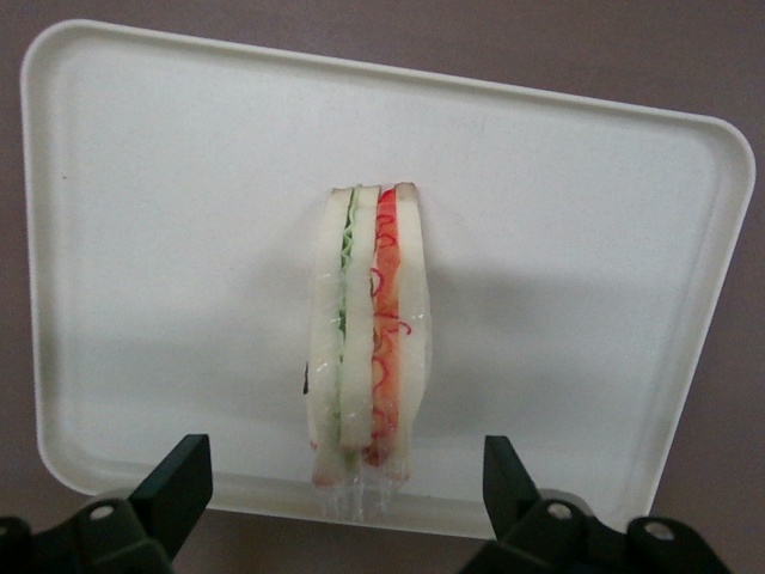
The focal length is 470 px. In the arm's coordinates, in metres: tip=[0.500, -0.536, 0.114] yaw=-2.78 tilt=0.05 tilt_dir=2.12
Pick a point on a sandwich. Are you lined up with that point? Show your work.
Sandwich: pixel (367, 372)
Spot straight below the gripper: (353, 419)
Offset right in the image ~ 0.006 m
Offset up in the image ~ 0.016 m
Image right, in the arm's axes = (cos(yaw), sin(yaw)) = (cos(-2.78), sin(-2.78)) = (-0.935, -0.354)
Image up, in the arm's axes = (-sin(yaw), cos(yaw)) = (0.354, -0.935)
Move = offset right * image right + offset up * image up = 0.006 * (-0.935, -0.354) + 0.016 * (0.354, -0.935) = (0.000, -0.017) m
New position = tip + move = (0.500, -0.536) + (0.000, -0.017) = (0.500, -0.553) m
Length of the move = sqrt(0.000**2 + (-0.017)**2) = 0.017 m
Lined up (within 0.02 m)? 0.017 < 0.02, so yes
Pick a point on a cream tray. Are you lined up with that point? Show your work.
Cream tray: pixel (181, 239)
Spot straight below the gripper: (353, 419)
Offset right in the image ~ -0.100 m
Offset up in the image ~ 0.061 m
Image right, in the arm's axes = (cos(yaw), sin(yaw)) = (cos(-2.78), sin(-2.78)) = (-0.935, -0.354)
Image up, in the arm's axes = (-sin(yaw), cos(yaw)) = (0.354, -0.935)
Move = offset right * image right + offset up * image up = -0.100 * (-0.935, -0.354) + 0.061 * (0.354, -0.935) = (0.115, -0.022) m
New position = tip + move = (0.500, -0.536) + (0.115, -0.022) = (0.615, -0.558) m
Length of the move = sqrt(0.115**2 + (-0.022)**2) = 0.117 m
Lined up (within 0.02 m)? 0.117 >= 0.02, so no
